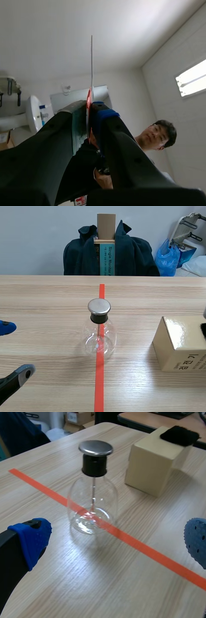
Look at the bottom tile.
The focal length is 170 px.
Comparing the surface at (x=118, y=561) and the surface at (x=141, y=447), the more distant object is the surface at (x=141, y=447).
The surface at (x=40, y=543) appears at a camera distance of ninety-nine millimetres.
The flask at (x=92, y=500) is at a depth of two hundred seventy-nine millimetres.
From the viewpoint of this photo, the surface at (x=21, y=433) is five hundred seventy millimetres away.
